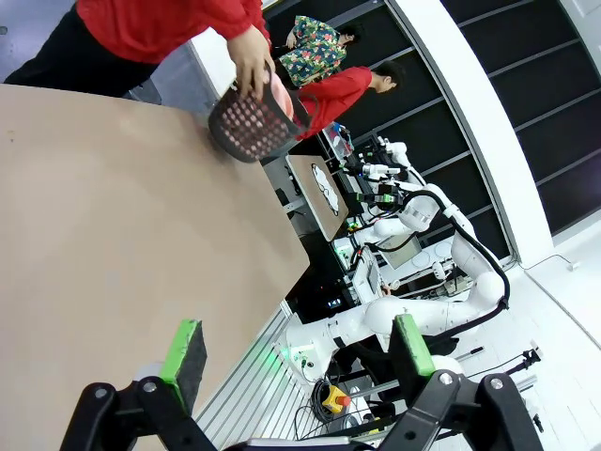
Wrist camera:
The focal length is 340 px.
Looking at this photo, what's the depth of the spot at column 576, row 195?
Around 3.73 m.
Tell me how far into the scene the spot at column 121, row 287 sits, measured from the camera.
Around 0.45 m.
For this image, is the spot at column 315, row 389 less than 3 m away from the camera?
Yes.
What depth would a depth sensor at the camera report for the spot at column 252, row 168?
Around 1.13 m.
